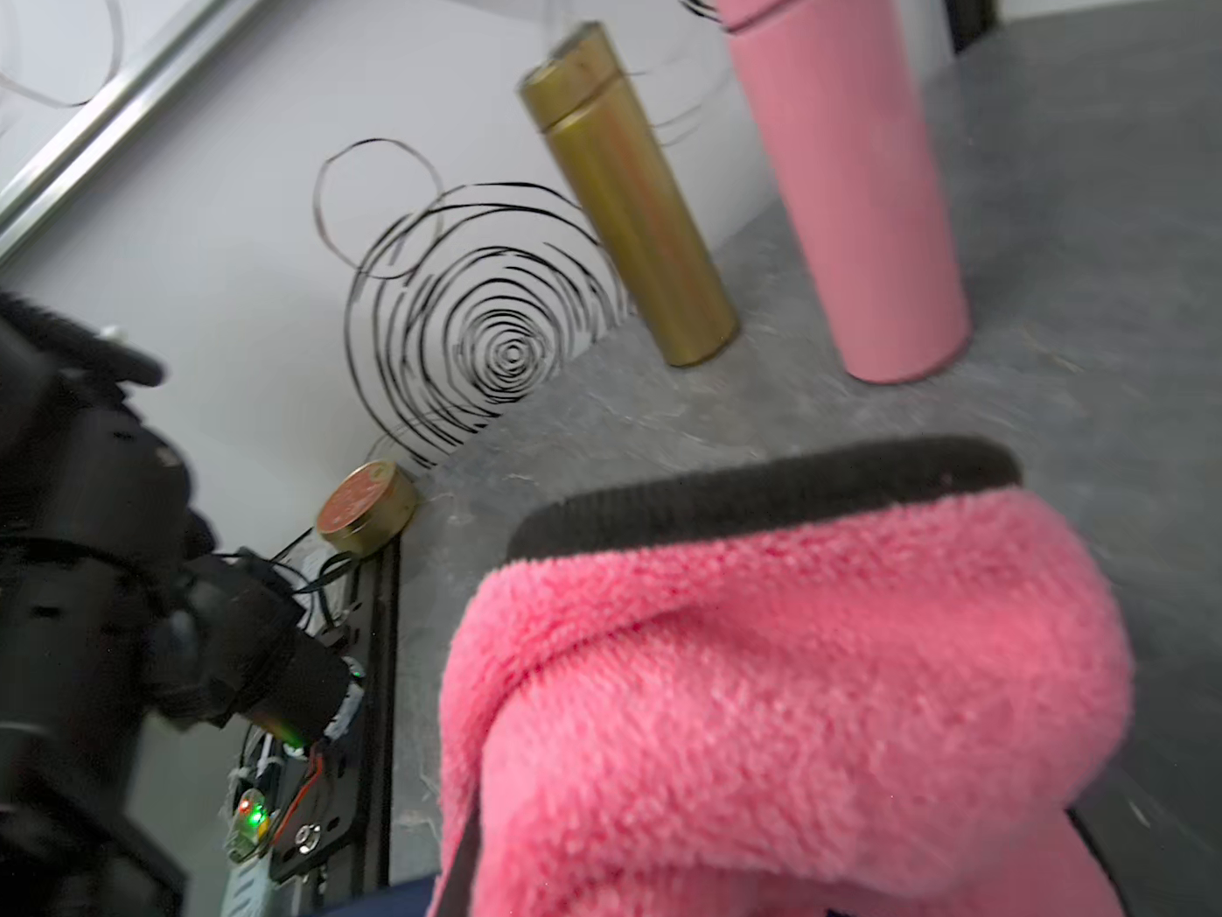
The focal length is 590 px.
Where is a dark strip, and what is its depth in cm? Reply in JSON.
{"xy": [698, 507], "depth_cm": 6.3}
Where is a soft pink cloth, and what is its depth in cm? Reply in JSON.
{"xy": [757, 730], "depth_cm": 5.6}
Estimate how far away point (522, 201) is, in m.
0.590
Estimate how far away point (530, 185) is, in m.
0.585
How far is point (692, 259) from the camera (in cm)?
42.2
